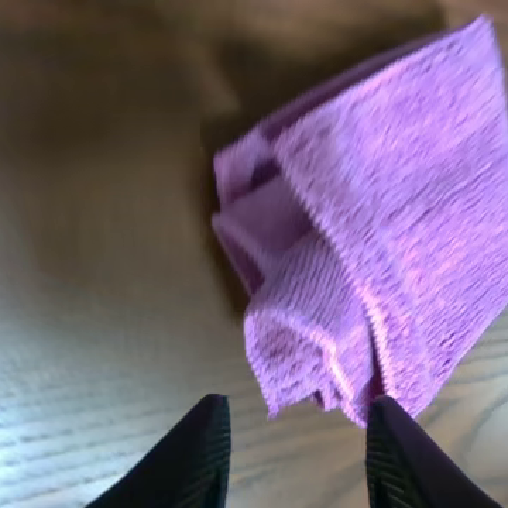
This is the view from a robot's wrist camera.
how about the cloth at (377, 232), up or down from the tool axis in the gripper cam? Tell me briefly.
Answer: Up.
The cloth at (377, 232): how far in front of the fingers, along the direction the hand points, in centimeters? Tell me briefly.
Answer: 6.9 centimetres along the approach axis.
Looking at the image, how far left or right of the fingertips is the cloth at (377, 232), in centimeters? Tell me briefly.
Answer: Should be 2.8 centimetres to the right.
